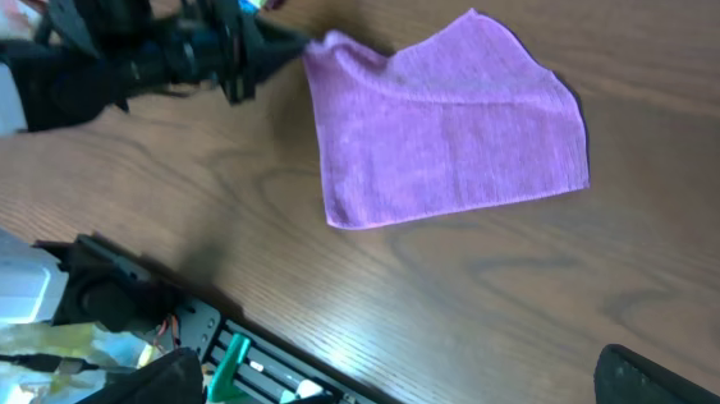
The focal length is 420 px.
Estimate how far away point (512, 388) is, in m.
0.399
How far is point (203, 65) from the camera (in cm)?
40.2
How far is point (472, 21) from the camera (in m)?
0.510
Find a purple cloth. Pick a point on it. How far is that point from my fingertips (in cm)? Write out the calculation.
Where the fingertips would meet: at (391, 378), depth ≈ 9.5 cm
Purple cloth: at (452, 137), depth ≈ 47.8 cm
Ahead = object depth - fingertip depth = 47.8 - 9.5 = 38.3 cm
Right of the fingertips ≈ 6.9 cm
Down from the fingertips ≈ -13.7 cm
Total distance = sqrt(ahead^2 + right^2 + down^2) = sqrt(38.3^2 + 6.9^2 + (-13.7)^2) = 41.3 cm
